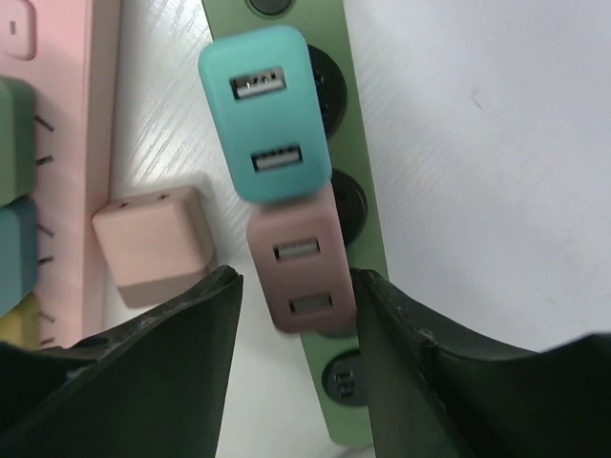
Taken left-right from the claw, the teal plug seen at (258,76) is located 0.008 meters left.
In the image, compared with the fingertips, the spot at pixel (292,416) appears lower.
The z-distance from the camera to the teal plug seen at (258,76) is 0.087 meters.
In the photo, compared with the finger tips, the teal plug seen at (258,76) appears higher.
